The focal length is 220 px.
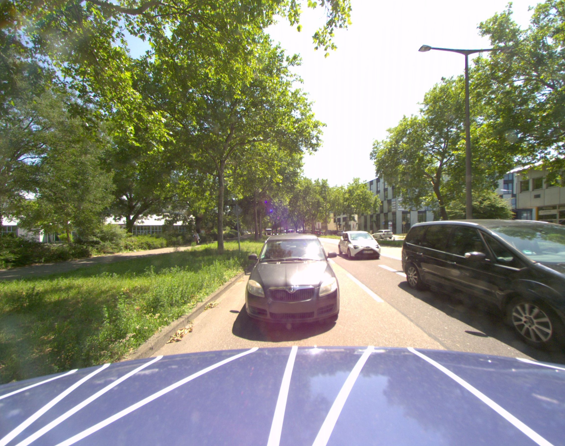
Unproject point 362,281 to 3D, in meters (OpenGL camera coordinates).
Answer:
(2.64, -1.89, -7.06)

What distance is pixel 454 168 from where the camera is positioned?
23177 millimetres

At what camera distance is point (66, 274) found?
333 inches

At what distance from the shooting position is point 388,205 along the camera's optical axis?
6549cm

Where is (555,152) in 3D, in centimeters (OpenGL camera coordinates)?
(2060, 533, -1593)

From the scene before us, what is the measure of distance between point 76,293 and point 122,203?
26.3 metres

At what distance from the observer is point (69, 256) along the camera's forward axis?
1301 centimetres

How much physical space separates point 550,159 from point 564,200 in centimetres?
1219

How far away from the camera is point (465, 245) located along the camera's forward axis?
151 inches

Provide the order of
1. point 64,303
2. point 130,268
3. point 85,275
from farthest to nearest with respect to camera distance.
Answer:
point 130,268, point 85,275, point 64,303

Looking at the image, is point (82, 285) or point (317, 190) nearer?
point (82, 285)

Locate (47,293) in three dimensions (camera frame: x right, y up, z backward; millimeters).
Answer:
(-5927, -1791, -6000)

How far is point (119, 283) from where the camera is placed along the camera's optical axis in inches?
268

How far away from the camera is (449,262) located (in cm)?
388

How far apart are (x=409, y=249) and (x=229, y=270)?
5.69 m

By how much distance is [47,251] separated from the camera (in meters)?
12.1

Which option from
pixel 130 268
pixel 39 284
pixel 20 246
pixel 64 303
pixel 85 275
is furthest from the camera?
pixel 20 246

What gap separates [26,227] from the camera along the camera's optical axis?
1752cm

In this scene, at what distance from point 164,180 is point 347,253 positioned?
12627mm

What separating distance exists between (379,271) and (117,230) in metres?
17.8

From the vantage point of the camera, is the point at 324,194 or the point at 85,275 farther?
the point at 324,194

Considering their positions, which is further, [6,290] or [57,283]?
[57,283]

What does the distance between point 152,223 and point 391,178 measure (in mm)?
53666
